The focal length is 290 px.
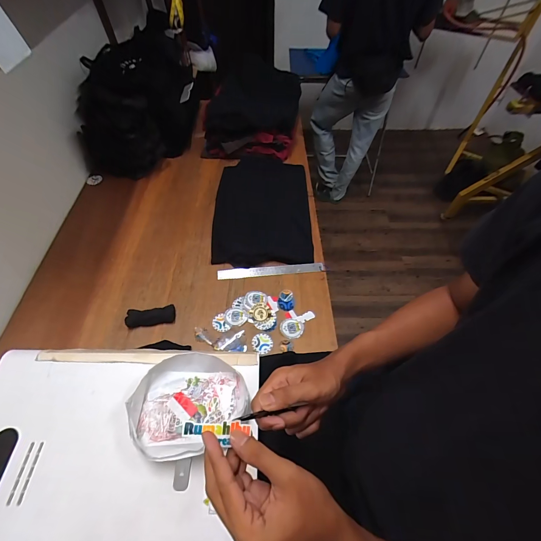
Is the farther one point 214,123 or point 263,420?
point 214,123

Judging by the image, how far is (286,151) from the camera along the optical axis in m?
1.207

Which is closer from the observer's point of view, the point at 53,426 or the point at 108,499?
the point at 108,499

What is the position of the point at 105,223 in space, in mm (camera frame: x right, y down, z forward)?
(-593, -169, 1038)

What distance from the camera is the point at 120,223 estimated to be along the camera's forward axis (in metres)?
1.027

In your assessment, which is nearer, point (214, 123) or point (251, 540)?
point (251, 540)

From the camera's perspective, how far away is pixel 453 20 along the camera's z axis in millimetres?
1986

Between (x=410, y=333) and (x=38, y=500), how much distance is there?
615 mm

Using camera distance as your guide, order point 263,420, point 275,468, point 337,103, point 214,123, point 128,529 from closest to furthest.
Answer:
point 275,468
point 263,420
point 128,529
point 214,123
point 337,103

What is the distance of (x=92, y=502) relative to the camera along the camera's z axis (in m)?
0.441

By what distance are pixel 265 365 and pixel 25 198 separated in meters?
0.998

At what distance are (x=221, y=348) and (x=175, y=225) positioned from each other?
46.5cm

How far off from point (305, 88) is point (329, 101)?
0.181 m

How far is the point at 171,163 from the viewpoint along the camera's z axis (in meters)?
1.195

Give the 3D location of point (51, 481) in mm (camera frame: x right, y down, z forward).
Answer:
(-345, 333, 455)

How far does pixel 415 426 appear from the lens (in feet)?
1.266

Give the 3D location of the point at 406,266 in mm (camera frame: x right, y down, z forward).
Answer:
(914, -24, 1934)

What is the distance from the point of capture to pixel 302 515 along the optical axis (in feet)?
0.821

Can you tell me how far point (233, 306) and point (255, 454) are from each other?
0.562 meters

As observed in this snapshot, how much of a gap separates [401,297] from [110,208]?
1.602m

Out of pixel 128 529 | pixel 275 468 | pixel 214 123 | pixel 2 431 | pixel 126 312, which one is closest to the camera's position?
pixel 275 468

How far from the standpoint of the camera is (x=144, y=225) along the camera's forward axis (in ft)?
3.234

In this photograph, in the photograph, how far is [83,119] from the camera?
108.2cm
